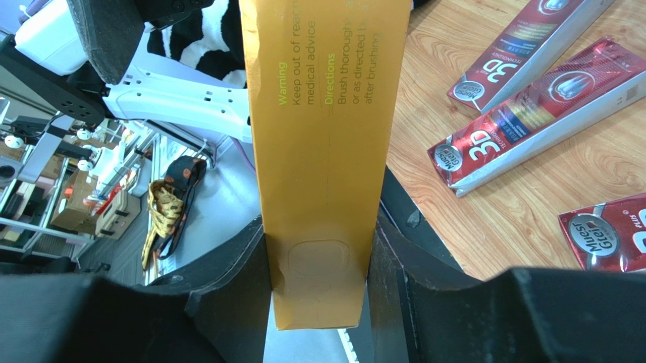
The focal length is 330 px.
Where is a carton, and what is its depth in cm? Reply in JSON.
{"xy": [595, 83], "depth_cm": 29.5}
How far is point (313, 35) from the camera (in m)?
0.081
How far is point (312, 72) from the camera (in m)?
0.086
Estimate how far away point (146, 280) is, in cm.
78.9
